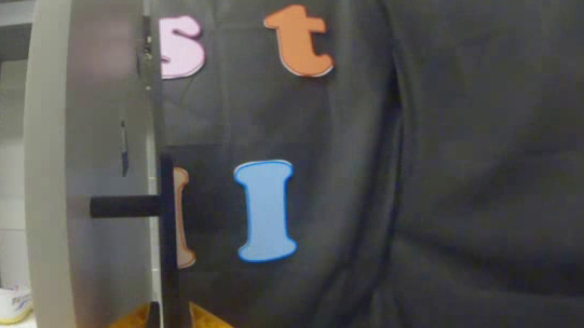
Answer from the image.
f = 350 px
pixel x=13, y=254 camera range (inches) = 21.2
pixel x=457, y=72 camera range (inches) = 36.3
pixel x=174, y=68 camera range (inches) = 36.8
